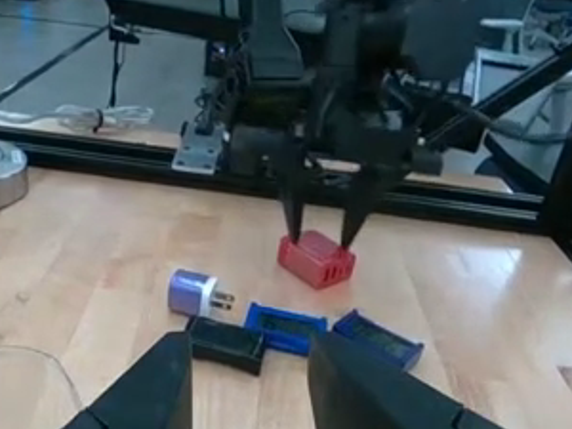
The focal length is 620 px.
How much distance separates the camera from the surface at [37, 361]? 40.8 centimeters
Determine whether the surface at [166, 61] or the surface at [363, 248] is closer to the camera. the surface at [363, 248]
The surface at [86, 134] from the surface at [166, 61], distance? 350.5 centimeters
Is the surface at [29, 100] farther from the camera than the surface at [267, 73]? yep
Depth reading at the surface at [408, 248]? 66.6 centimeters
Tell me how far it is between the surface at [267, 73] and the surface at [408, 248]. 23.3 centimeters
